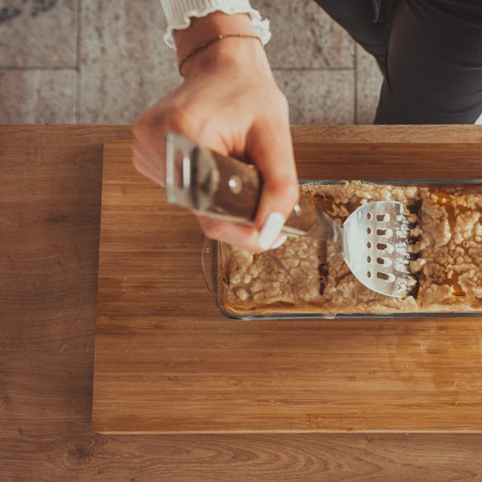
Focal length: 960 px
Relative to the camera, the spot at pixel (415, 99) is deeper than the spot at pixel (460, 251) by 5.5 inches.
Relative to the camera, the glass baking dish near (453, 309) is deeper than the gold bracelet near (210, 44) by 5.0 inches.
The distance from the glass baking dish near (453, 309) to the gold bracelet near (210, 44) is 12.2 inches.
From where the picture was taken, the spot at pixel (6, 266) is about 36.3 inches away.
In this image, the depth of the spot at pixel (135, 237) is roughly 35.5 inches.
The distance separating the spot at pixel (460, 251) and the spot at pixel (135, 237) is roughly 12.1 inches.
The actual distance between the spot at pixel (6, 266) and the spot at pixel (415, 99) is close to 17.0 inches.
